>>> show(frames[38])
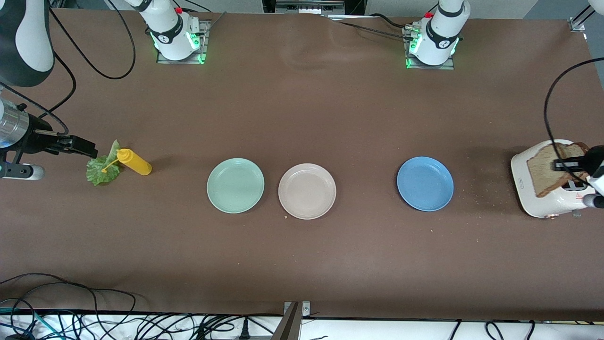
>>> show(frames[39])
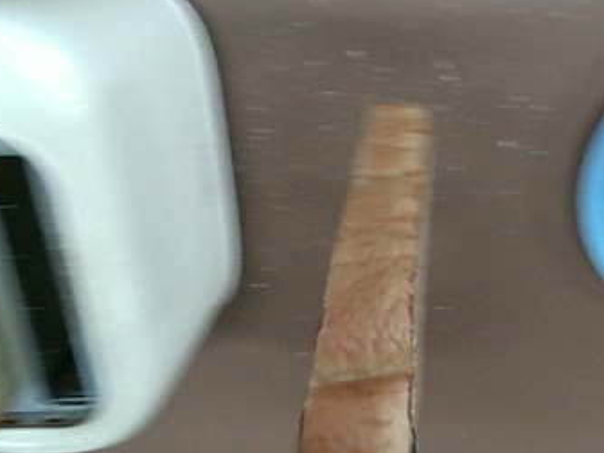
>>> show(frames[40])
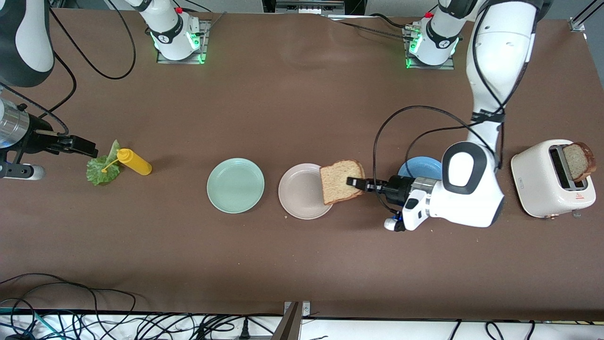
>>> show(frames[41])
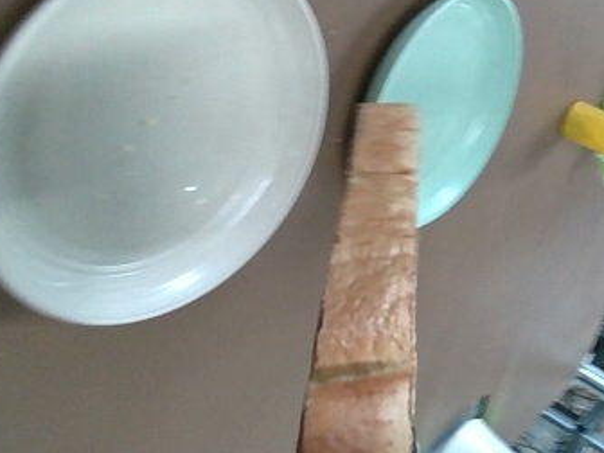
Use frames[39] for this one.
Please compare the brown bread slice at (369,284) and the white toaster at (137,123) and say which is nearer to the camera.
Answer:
Checking the brown bread slice at (369,284) against the white toaster at (137,123), the one with less depth is the brown bread slice.
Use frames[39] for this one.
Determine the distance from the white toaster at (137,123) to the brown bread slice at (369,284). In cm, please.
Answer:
In the real scene, the white toaster at (137,123) and the brown bread slice at (369,284) are separated by 21.7 cm, point to point.
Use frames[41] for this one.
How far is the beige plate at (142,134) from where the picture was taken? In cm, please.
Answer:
The image puts the beige plate at (142,134) at a depth of 35.4 cm.
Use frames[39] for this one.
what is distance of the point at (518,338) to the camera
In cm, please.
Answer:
The image puts the point at (518,338) at a depth of 48.6 cm.
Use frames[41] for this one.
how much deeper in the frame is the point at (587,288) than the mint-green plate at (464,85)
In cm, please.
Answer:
Subtracting the depth of the mint-green plate at (464,85) from that of the point at (587,288) gives 70.1 cm.
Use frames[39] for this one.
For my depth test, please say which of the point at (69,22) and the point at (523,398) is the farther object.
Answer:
Of the point at (69,22) and the point at (523,398), the one with the larger depth is the point at (523,398).
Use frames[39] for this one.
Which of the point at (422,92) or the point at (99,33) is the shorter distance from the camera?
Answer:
Between the point at (422,92) and the point at (99,33), the one that comes first in depth is the point at (99,33).
